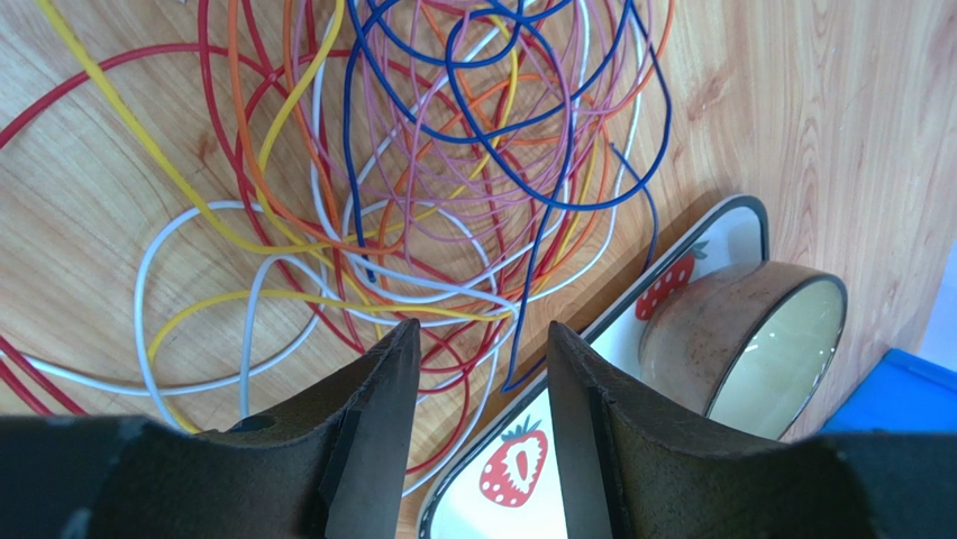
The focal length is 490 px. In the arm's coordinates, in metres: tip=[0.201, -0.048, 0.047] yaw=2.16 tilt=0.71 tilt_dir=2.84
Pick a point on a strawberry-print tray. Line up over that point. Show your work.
Strawberry-print tray: pixel (493, 499)
Where the gripper would land: (416, 277)
Offset right in the image ≈ 0.039 m
Offset up in the image ≈ -0.148 m
Image right, in the arm's axes = (cos(yaw), sin(yaw)) = (cos(2.16), sin(2.16)) = (-0.556, 0.831)
Image up, in the arm's axes = (-sin(yaw), cos(yaw)) = (-0.831, -0.556)
Move = offset right · image right + offset up · image up = 0.039 · (-0.556, 0.831) + (-0.148) · (-0.831, -0.556) = (0.101, 0.115) m
Target = tip + move = (0.201, -0.048) + (0.101, 0.115) = (0.302, 0.067) m
Distance to move = √(0.101² + 0.115²) = 0.153 m
Lined up before moving (within 0.02 m)? 0.153 ≥ 0.02, so no
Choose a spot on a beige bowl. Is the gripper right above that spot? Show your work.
Beige bowl: pixel (743, 334)
Where the gripper would land: (416, 277)
Offset right in the image ≈ 0.127 m
Offset up in the image ≈ -0.035 m
Image right, in the arm's axes = (cos(yaw), sin(yaw)) = (cos(2.16), sin(2.16)) = (-0.556, 0.831)
Image up, in the arm's axes = (-sin(yaw), cos(yaw)) = (-0.831, -0.556)
Move = offset right · image right + offset up · image up = 0.127 · (-0.556, 0.831) + (-0.035) · (-0.831, -0.556) = (-0.042, 0.125) m
Target = tip + move = (0.201, -0.048) + (-0.042, 0.125) = (0.159, 0.077) m
Distance to move = √((-0.042)² + 0.125²) = 0.132 m
Lined up (within 0.02 m)? 0.132 ≥ 0.02, so no
